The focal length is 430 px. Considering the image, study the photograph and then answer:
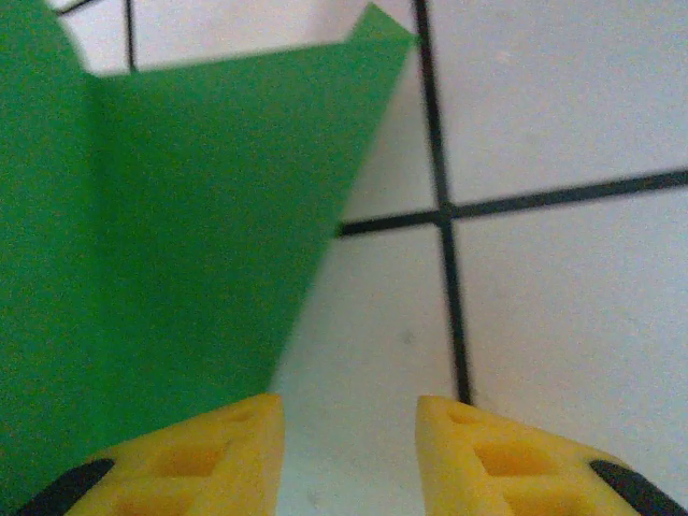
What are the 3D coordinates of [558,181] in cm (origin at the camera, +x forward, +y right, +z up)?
(9.0, 4.6, 1.7)

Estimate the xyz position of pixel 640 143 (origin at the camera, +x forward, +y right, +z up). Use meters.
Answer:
(0.084, 0.059, 0.023)

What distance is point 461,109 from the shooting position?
0.324 ft

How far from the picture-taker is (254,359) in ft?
0.388

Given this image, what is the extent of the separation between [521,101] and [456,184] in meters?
0.022

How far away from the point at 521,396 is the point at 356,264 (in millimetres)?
48

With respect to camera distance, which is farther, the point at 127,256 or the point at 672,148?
the point at 127,256

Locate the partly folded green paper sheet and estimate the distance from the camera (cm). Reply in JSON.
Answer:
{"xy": [184, 246], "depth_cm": 12.3}

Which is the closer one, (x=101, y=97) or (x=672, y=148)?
(x=672, y=148)

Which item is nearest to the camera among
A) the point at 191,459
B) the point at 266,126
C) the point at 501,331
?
the point at 191,459

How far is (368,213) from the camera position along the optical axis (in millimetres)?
108

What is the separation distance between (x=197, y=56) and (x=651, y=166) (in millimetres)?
127

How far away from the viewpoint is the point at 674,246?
0.265 ft

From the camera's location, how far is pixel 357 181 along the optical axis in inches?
4.28

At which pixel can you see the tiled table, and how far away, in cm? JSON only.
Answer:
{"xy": [559, 97], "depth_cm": 9.0}

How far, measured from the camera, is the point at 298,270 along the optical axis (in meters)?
0.114

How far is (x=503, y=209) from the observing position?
0.094m

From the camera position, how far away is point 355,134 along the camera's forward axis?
10.8cm

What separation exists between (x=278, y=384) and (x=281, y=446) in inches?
1.00
